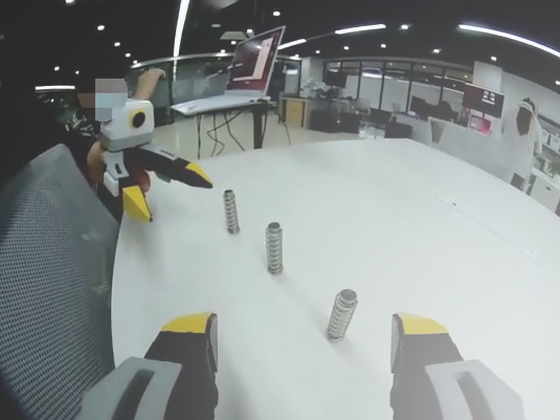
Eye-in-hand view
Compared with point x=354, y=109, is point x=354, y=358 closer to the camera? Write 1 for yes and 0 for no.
1

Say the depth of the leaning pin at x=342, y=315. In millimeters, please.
137

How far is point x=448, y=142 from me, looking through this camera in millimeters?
905

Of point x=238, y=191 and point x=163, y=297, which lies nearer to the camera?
point x=163, y=297

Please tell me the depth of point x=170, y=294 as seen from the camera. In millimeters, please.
197

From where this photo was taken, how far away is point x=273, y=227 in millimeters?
201

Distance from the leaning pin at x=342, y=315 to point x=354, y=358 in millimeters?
47

